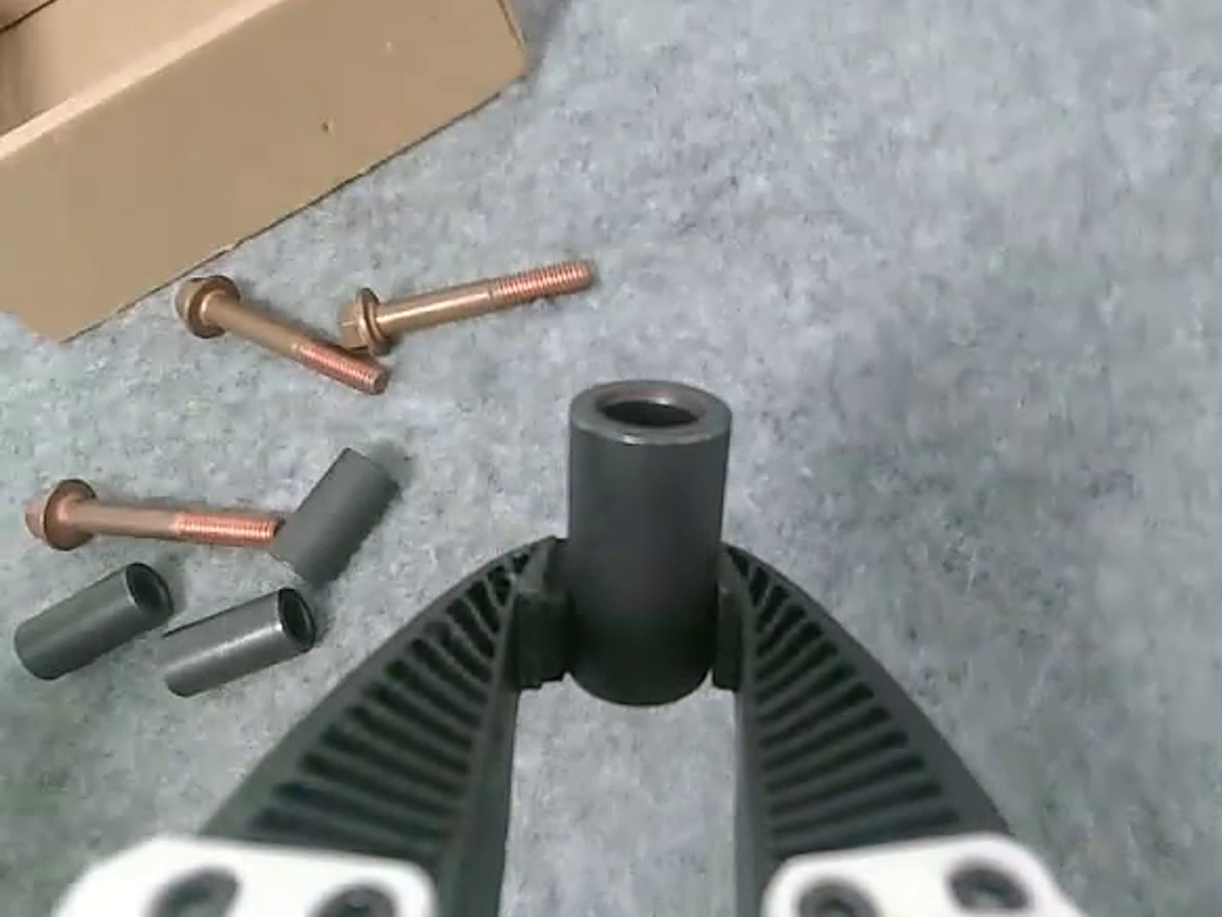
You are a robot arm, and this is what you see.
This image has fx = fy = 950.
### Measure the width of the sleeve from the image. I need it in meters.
I'd estimate 0.020 metres.

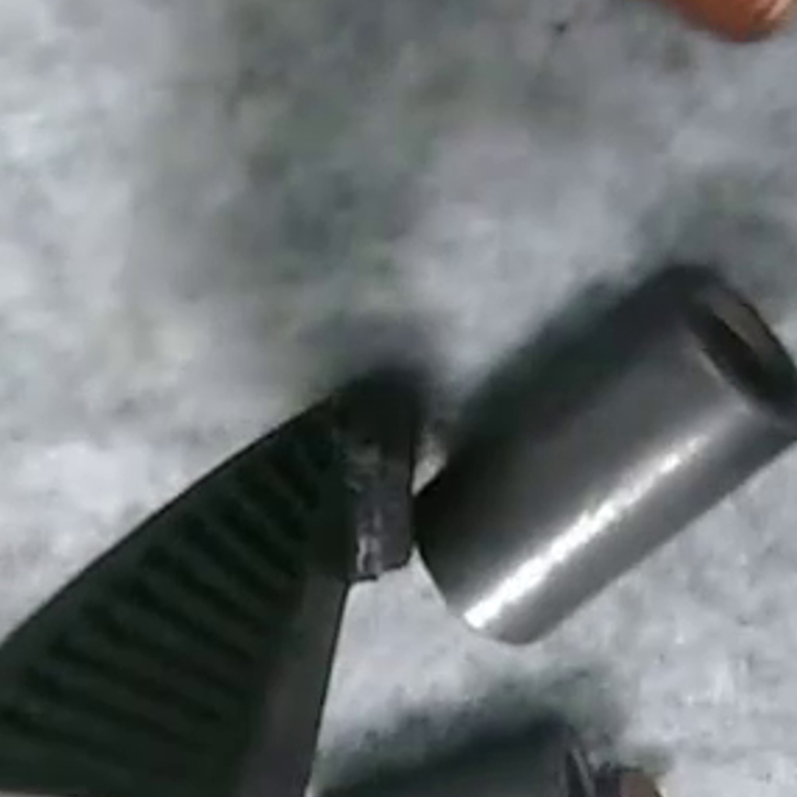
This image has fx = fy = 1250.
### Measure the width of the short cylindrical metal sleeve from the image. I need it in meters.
I'd estimate 0.021 metres.

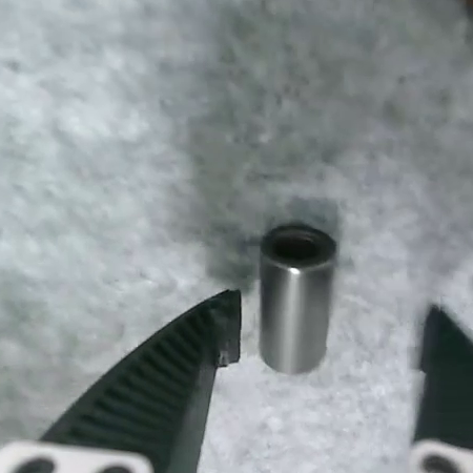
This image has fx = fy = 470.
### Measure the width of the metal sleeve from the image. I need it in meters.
I'd estimate 0.017 metres.

